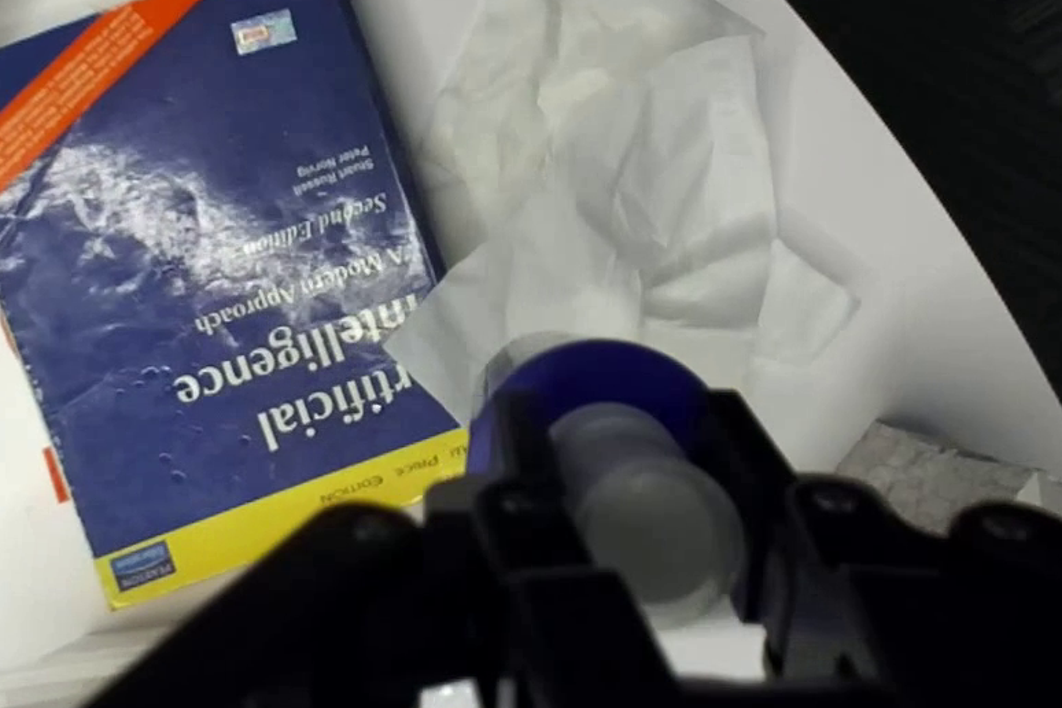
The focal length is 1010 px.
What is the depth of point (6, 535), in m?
0.473
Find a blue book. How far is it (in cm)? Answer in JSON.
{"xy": [181, 174], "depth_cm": 42.6}
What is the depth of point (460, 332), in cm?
42.6
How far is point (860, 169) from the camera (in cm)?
47.2
